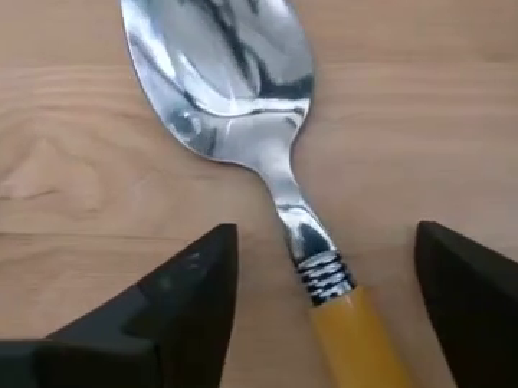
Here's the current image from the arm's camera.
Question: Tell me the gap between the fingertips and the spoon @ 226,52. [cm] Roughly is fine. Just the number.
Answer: 6

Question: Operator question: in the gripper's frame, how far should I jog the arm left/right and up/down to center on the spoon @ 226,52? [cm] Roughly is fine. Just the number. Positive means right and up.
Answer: [-2, 4]

